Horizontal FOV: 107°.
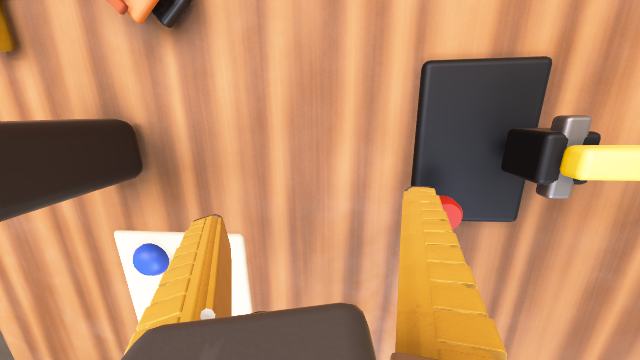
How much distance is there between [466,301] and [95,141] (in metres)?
0.24

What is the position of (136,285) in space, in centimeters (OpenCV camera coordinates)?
(-20.1, 11.6, 26.2)

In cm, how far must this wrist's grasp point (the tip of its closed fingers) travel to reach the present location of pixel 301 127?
8.1

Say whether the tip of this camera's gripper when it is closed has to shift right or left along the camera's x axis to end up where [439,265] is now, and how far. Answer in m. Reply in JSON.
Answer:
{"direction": "right", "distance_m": 0.044}

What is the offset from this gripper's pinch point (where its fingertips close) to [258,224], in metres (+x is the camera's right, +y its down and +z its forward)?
(-0.056, 0.016, 0.065)

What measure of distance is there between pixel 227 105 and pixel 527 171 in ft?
0.73

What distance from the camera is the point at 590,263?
0.21m

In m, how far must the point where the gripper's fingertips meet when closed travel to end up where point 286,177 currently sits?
0.06

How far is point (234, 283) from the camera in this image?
0.25 m

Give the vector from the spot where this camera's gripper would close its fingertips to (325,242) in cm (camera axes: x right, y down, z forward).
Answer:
(0.9, 3.3, 6.4)

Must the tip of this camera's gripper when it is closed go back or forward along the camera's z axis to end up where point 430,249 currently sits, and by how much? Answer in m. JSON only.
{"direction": "back", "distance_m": 0.077}

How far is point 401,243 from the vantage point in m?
0.10

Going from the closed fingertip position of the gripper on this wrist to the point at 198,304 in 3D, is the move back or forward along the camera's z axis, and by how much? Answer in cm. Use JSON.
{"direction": "back", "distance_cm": 8.5}

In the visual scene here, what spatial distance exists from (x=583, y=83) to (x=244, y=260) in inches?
12.48

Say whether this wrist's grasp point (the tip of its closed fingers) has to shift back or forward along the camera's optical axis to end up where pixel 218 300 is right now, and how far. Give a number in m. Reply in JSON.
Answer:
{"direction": "back", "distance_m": 0.076}

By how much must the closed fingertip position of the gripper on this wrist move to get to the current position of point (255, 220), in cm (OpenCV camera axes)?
(-5.8, 1.2, 6.4)

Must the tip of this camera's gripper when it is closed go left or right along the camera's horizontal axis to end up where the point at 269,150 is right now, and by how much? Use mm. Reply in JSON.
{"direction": "left", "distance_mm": 41}

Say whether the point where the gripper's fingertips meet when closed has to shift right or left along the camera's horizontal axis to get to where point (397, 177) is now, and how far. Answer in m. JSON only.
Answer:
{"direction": "right", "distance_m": 0.071}

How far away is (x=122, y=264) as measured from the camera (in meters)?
0.26

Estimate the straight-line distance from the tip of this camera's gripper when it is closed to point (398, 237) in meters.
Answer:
0.10
